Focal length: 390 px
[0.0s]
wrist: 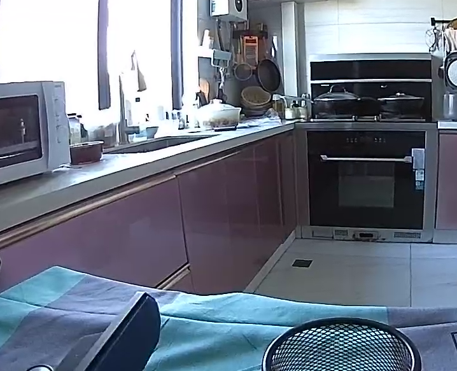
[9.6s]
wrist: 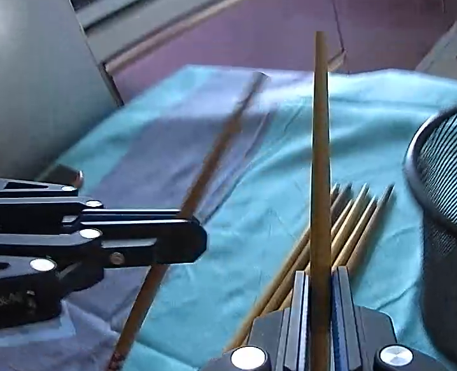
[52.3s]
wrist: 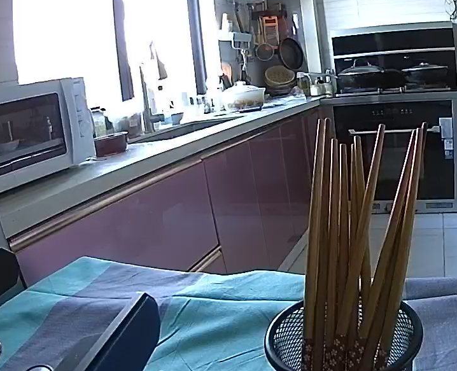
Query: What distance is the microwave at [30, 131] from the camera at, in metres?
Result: 0.91 meters
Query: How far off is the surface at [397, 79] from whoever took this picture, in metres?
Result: 2.26 meters
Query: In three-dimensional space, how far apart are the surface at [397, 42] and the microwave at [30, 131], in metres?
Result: 2.37 meters
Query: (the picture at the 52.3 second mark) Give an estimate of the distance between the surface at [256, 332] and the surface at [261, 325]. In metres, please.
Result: 0.01 meters
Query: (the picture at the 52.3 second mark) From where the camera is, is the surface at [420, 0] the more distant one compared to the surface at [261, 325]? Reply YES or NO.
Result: YES
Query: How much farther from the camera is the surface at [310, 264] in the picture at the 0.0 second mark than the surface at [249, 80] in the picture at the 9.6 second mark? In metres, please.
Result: 1.76 meters
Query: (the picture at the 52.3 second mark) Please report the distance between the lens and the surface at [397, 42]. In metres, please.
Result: 2.38 meters
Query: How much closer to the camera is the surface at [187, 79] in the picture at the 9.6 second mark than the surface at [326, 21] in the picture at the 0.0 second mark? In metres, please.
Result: 2.21 meters
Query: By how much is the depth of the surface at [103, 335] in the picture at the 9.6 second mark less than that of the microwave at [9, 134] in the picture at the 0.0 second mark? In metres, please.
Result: 0.63 meters
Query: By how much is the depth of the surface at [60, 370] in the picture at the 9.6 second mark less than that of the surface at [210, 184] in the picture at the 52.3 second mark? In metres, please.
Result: 1.07 meters
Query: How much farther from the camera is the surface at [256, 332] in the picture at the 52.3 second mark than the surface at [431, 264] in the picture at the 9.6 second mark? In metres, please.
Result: 0.22 meters
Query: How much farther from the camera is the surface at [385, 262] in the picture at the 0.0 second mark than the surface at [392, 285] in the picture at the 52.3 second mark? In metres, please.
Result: 1.91 meters
